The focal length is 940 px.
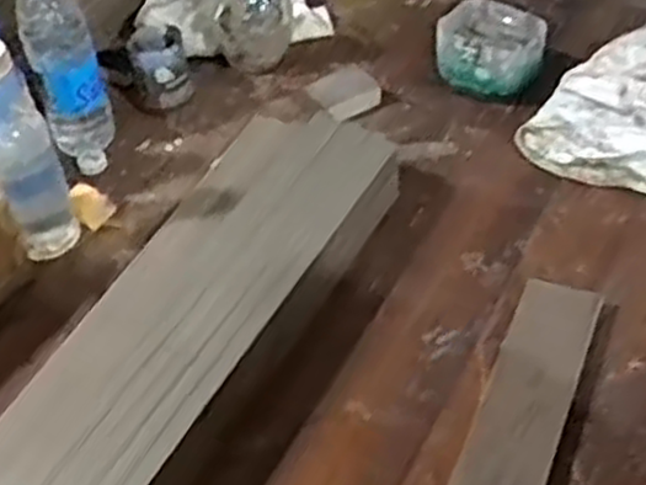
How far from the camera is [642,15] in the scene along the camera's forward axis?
41.58 inches

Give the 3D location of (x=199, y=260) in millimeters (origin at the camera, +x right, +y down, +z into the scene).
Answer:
(-103, 15, 780)

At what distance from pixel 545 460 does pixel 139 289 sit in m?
0.336

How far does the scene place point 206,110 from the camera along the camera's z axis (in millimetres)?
1015

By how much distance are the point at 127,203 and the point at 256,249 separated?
169 millimetres

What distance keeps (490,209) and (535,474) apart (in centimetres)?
28.2

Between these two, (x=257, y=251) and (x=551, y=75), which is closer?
(x=257, y=251)

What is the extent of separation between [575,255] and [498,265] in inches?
2.56

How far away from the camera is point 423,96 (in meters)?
0.973

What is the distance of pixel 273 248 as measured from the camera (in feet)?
2.627

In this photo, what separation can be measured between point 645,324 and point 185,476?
0.378 meters

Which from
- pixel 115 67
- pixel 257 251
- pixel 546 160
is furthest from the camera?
pixel 115 67

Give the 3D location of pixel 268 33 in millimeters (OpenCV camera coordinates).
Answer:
(-59, -225, 1018)

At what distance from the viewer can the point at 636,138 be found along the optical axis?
2.817 feet

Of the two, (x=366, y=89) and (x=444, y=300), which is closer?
(x=444, y=300)

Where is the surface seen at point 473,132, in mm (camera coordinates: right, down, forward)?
(145, -107, 926)

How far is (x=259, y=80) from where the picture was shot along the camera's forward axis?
1.071 meters

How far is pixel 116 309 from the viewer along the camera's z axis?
28.71 inches

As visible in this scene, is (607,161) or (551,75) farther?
(551,75)

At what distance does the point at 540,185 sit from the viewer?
87.2 cm

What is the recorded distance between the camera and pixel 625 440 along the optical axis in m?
0.688

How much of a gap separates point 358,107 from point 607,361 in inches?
15.39

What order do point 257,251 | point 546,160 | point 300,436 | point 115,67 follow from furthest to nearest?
point 115,67
point 546,160
point 257,251
point 300,436
